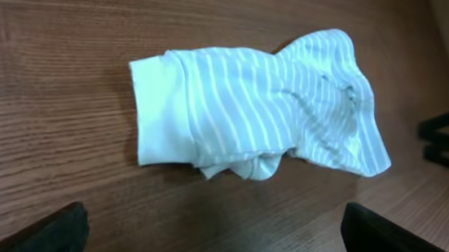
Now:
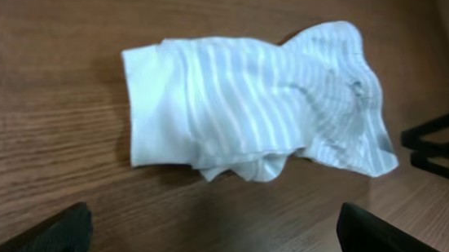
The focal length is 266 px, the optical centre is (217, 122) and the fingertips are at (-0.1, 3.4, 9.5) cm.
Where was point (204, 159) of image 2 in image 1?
[204, 158]
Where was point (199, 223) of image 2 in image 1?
[199, 217]
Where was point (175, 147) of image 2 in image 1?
[177, 148]
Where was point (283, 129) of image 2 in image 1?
[276, 131]
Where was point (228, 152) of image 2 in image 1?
[225, 152]
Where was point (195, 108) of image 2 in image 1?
[195, 112]
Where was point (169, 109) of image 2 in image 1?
[171, 113]
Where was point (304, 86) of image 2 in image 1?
[296, 91]
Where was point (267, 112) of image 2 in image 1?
[261, 115]
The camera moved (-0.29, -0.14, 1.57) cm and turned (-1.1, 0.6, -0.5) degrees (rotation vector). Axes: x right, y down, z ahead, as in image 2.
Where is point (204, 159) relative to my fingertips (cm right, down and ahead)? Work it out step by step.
In image 1: (204, 158)
Lens distortion: small
Corrected for the turn = (204, 158) rotated by (1.1, -0.6, 0.5) degrees = (201, 153)
Shift in y = 153 - 159 = -6 px, too small to triangulate
Depth by eye ≈ 14.0 cm
Right of the camera = (x - centre x) * depth / focal length = (204 - 217) * 14.0 / 266 = -0.7 cm
Down from the camera = (y - centre y) * depth / focal length = (159 - 122) * 14.0 / 266 = 1.9 cm
Offset = (right, down, depth) - fingertips = (-0.7, 1.9, 14.0) - (-0.1, 3.4, 9.5) = (-0.6, -1.5, 4.5) cm
Between the fingers? no
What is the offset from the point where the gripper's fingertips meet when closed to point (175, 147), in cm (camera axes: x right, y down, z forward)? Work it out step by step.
In image 1: (177, 148)
Lens distortion: small
Corrected for the turn = (177, 148) rotated by (1.1, -0.6, 0.5) degrees = (174, 143)
Shift in y = 143 - 147 = -4 px, too small to triangulate
Depth by eye ≈ 14.2 cm
Right of the camera = (x - centre x) * depth / focal length = (175 - 217) * 14.2 / 266 = -2.2 cm
Down from the camera = (y - centre y) * depth / focal length = (147 - 122) * 14.2 / 266 = 1.3 cm
Offset = (right, down, depth) - fingertips = (-2.2, 1.3, 14.2) - (-0.1, 3.4, 9.5) = (-2.1, -2.1, 4.7) cm
Between the fingers? no
